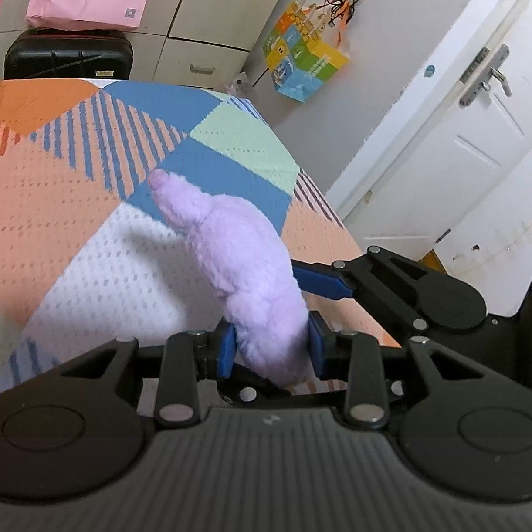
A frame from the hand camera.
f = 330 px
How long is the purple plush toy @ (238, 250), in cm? 9.4
